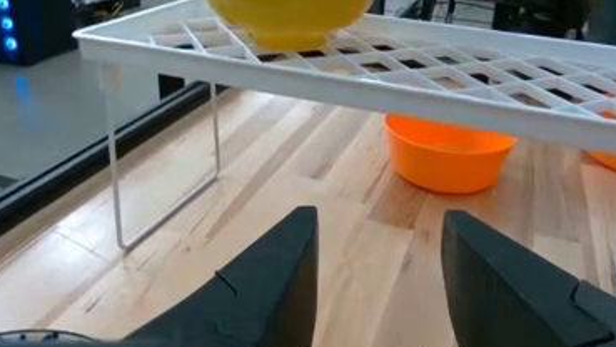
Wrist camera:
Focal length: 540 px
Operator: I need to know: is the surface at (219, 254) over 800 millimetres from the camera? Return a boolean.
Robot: False
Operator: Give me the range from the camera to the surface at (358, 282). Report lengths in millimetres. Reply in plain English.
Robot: In this image, the depth of the surface at (358, 282) is roughly 364 millimetres.
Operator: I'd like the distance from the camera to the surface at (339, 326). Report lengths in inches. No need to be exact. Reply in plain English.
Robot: The estimated depth of the surface at (339, 326) from the camera is 13 inches.
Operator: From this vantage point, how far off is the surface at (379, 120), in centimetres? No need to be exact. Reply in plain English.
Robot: The surface at (379, 120) sits 59 centimetres from the camera.
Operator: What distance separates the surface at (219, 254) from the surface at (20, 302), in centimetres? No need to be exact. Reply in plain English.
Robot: The direct distance between the surface at (219, 254) and the surface at (20, 302) works out to 12 centimetres.
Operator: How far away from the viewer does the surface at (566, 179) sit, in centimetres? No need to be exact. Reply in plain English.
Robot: The range from the camera to the surface at (566, 179) is 49 centimetres.
